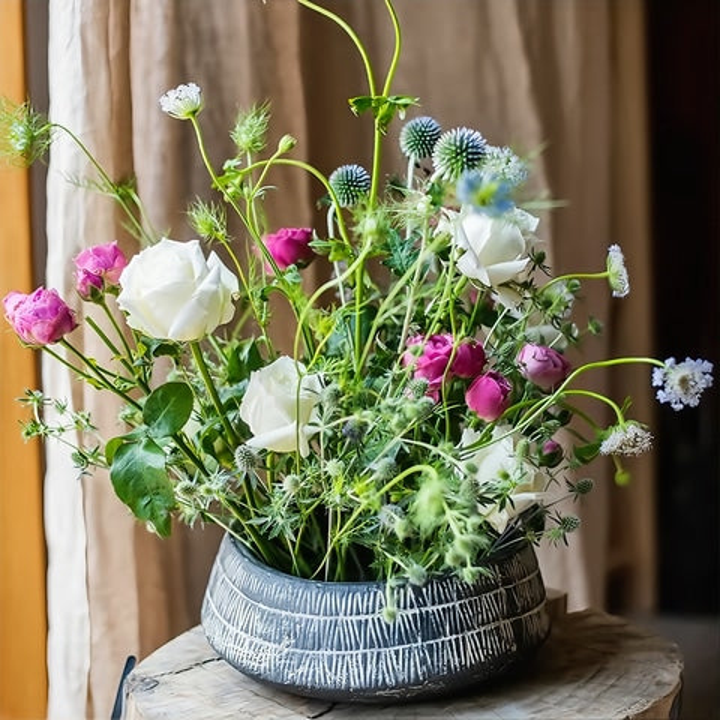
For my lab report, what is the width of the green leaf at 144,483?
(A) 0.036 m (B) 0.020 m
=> (A)
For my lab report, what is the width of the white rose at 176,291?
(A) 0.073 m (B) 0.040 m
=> (A)
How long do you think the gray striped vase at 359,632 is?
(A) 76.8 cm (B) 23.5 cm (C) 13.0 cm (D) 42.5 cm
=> (B)
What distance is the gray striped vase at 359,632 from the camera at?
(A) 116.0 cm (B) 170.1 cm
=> (A)
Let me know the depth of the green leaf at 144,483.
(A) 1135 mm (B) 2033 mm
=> (A)
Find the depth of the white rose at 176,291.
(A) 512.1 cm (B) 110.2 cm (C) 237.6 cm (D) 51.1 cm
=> (B)
